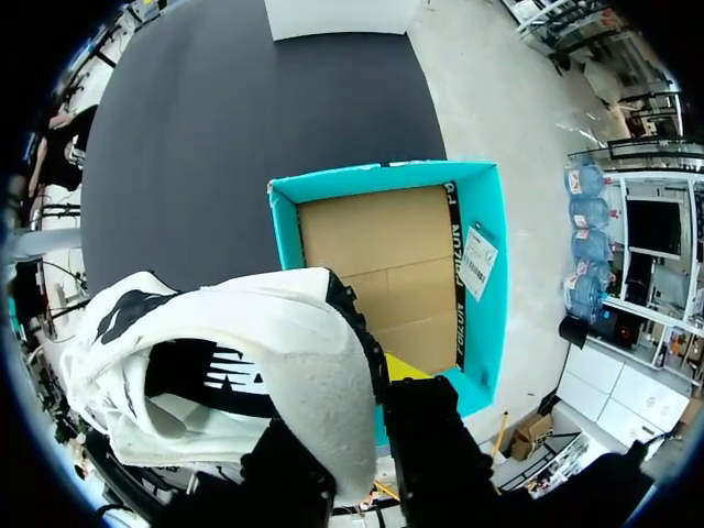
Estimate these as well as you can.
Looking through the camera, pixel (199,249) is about 13.4 inches away.
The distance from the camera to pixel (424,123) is 14.8 inches.
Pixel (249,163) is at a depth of 13.2 inches.
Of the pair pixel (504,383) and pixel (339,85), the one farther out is pixel (504,383).
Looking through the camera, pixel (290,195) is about 11.1 inches away.
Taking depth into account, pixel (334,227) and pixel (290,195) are 4.4 inches apart.
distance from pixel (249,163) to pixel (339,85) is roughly 8.9 inches
